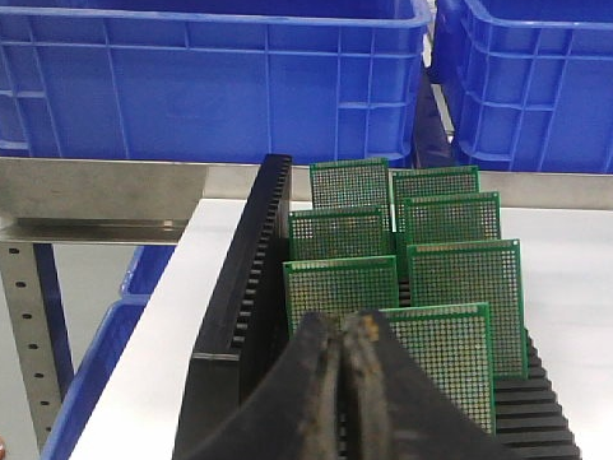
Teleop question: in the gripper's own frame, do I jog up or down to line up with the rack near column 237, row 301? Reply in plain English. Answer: It's down in the gripper's frame.
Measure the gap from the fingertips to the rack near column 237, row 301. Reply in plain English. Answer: About 179 mm from the rack near column 237, row 301.
